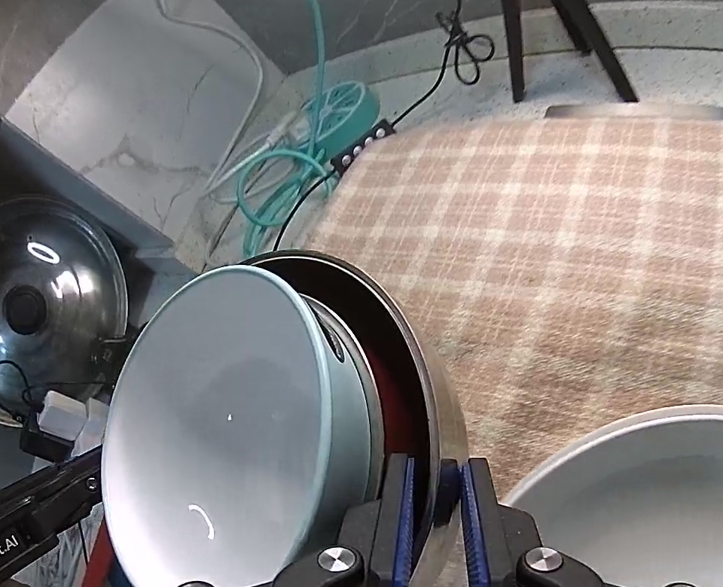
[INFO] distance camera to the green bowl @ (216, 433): 151 mm
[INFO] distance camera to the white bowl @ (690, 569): 127 mm
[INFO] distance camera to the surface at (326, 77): 579 mm
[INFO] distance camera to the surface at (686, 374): 175 mm
